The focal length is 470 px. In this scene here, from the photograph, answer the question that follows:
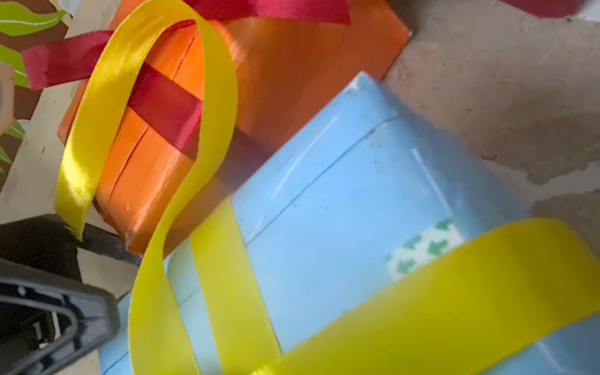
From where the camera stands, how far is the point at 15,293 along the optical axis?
0.14m

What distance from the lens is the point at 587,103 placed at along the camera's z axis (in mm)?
183

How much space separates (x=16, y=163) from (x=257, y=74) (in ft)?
1.64

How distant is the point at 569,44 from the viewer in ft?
0.64

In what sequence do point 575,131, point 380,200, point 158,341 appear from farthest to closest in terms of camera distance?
point 575,131
point 158,341
point 380,200

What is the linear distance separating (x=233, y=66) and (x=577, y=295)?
122 mm

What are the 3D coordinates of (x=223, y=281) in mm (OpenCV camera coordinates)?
(-23, 25, 133)

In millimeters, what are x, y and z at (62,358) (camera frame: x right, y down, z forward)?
(-79, 53, 138)

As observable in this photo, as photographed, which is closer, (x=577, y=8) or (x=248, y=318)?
(x=248, y=318)

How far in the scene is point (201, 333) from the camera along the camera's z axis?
132 mm

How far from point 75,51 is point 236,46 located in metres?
0.10

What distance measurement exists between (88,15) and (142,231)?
451 millimetres

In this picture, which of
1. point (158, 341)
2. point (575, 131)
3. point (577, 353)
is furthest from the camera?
point (575, 131)

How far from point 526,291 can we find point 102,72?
17.3 centimetres

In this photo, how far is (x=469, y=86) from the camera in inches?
8.23

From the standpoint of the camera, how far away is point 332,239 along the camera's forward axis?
11.8cm

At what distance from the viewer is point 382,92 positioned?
0.422 feet

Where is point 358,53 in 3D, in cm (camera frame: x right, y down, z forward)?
(2.1, -5.1, 20.8)

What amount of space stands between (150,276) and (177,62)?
3.54 inches

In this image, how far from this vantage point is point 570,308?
95 millimetres

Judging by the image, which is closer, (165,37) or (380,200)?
(380,200)

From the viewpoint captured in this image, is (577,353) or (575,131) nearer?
(577,353)

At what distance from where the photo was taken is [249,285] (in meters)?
0.13
